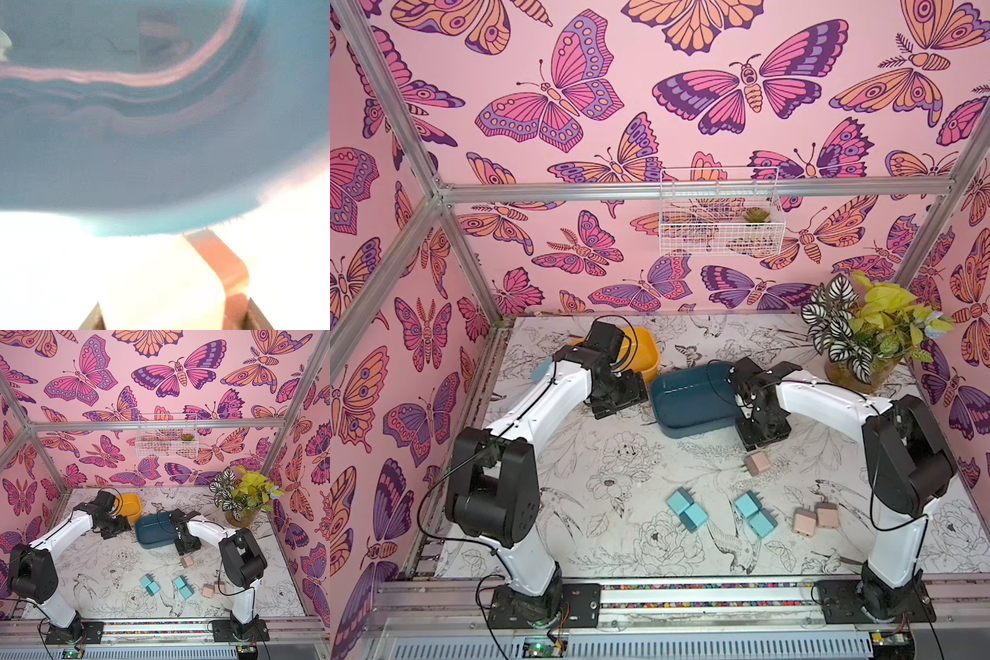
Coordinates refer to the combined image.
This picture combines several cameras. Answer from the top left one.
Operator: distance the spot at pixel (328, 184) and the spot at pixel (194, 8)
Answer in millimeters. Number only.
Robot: 91
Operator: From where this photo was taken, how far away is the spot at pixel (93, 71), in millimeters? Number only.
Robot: 84
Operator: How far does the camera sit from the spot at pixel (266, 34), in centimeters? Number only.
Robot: 8.2
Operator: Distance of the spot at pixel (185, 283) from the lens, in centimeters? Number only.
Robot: 7.0
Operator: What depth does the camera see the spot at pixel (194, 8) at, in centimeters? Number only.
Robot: 7.8
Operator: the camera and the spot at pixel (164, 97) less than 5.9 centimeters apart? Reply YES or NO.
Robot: NO.
